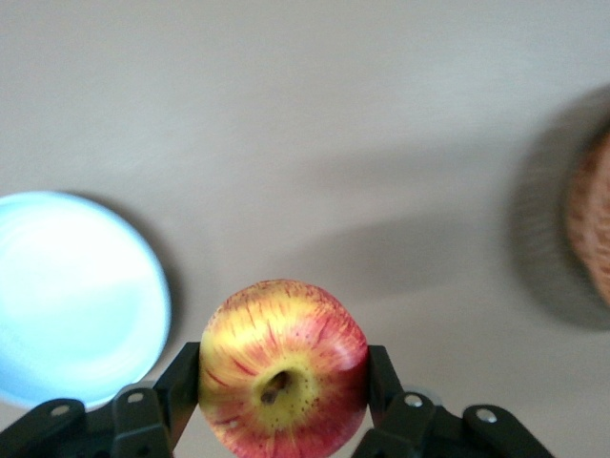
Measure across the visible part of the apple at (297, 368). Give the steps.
Actual size ≈ 6.5 cm
Endpoints: (199, 368), (366, 368)
Apparent size = 366 − 199 = 167 px
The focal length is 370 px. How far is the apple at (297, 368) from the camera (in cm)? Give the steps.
Distance = focal length × actual size / apparent size = 370 × 6.5 / 167 = 14.4 cm
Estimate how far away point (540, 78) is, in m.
0.335
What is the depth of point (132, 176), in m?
0.328
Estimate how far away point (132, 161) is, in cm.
32.5
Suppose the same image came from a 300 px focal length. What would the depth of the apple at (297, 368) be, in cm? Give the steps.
Distance = focal length × actual size / apparent size = 300 × 6.5 / 167 = 11.7 cm
